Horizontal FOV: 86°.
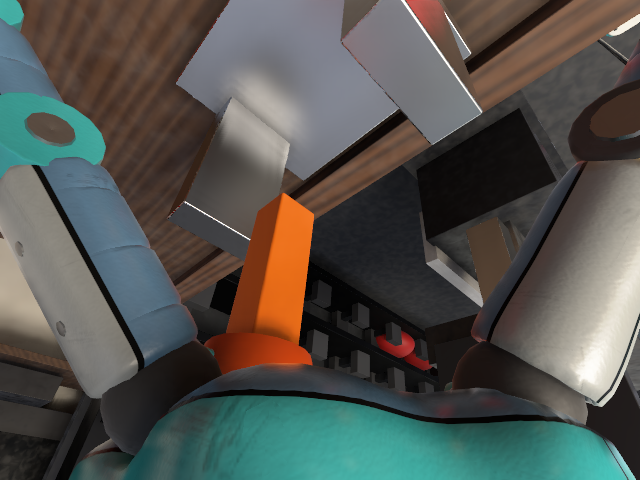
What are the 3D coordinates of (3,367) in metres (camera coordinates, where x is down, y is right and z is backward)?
(0.474, -1.176, -1.272)

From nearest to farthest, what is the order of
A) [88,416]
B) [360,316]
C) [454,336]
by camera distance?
[454,336] → [88,416] → [360,316]

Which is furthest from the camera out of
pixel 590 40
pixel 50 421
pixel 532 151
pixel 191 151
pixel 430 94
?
pixel 50 421

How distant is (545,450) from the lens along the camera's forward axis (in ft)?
0.109

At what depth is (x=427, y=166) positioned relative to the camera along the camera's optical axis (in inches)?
58.05

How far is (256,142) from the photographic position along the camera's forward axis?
0.435 metres

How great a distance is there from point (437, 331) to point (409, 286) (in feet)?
5.075

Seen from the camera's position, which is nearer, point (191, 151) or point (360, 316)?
point (191, 151)

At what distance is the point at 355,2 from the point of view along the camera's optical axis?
0.714 ft

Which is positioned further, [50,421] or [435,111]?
[50,421]

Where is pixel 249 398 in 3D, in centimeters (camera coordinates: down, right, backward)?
(1.5, -0.7, -3.2)

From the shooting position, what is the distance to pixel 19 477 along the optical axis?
4.172 ft

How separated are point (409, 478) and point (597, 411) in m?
0.855

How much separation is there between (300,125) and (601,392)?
46.2cm

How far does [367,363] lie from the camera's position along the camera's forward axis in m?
2.213

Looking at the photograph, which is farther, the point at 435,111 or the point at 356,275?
the point at 356,275

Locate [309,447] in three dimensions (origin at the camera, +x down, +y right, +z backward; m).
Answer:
(0.018, -0.001, -0.029)

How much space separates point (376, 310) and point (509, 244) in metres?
1.598

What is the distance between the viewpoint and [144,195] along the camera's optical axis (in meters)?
0.673

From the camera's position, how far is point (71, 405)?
1.595 m

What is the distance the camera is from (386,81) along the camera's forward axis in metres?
0.217

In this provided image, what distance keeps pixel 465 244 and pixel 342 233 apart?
36.14 inches

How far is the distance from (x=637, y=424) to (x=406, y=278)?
1837 mm
